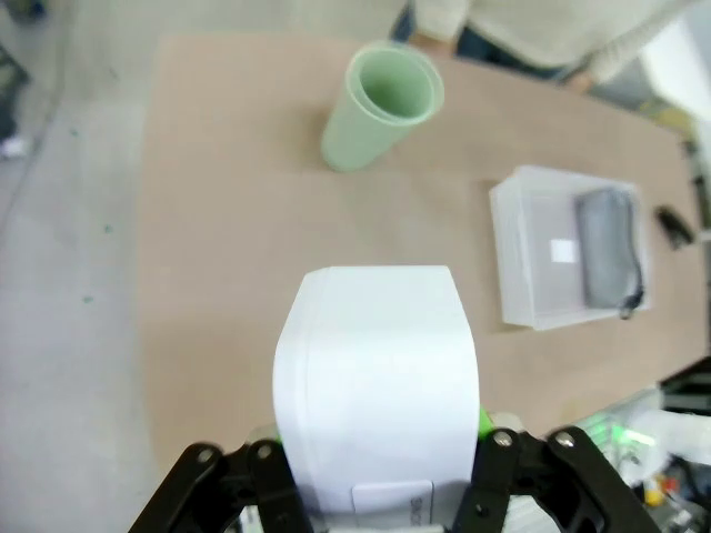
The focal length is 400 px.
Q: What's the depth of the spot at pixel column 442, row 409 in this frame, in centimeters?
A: 8.9 centimeters.
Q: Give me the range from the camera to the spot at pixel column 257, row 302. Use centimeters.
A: 44.4 centimeters.
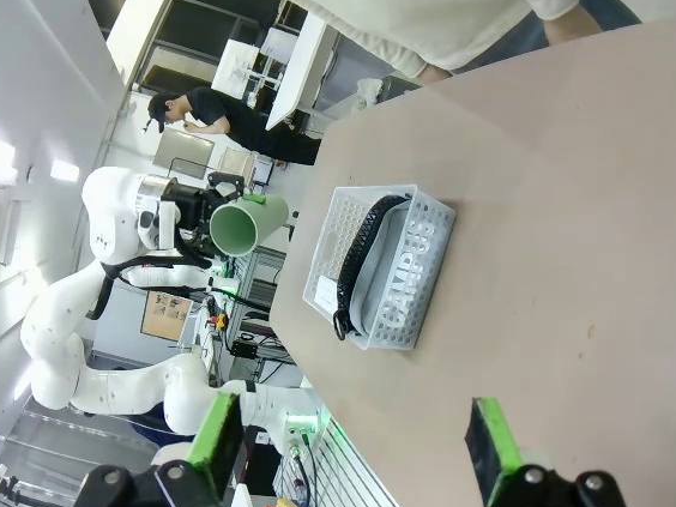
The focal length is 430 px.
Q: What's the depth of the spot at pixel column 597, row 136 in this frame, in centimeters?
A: 35.9 centimeters.
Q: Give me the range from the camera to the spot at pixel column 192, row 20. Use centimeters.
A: 562.3 centimeters.
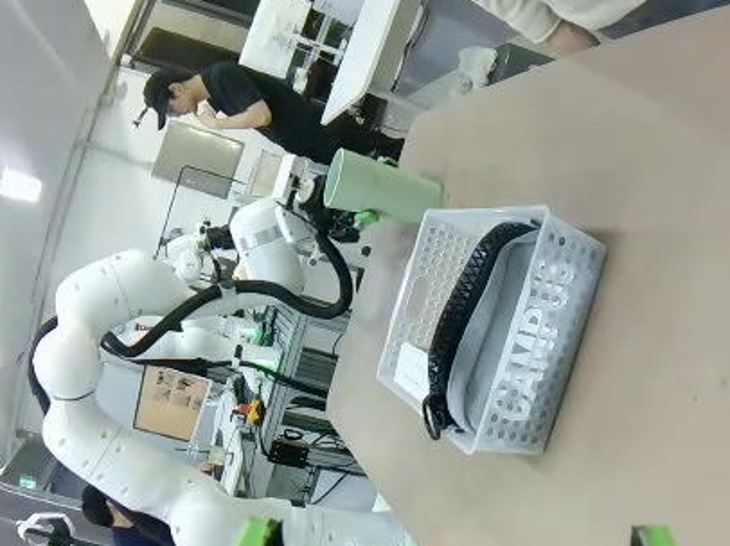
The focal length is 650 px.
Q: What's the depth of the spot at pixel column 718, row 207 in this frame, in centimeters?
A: 41.6 centimeters.
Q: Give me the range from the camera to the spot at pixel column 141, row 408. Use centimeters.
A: 307.5 centimeters.
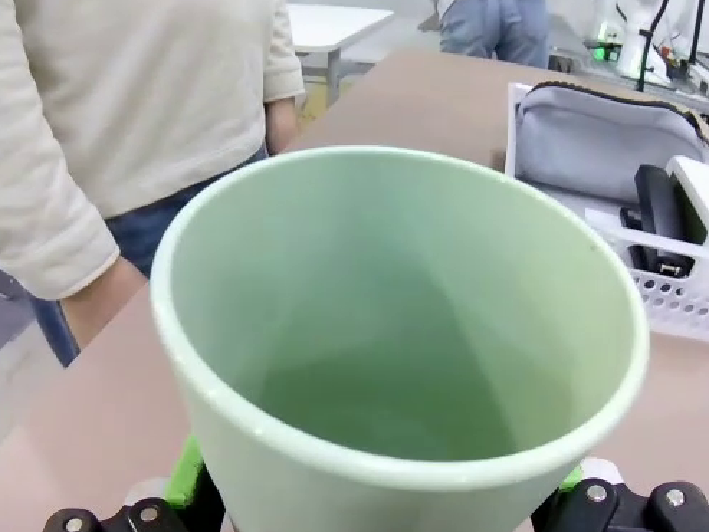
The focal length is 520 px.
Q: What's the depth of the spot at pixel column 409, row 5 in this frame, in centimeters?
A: 306.0 centimeters.
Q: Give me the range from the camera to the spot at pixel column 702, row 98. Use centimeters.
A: 153.0 centimeters.
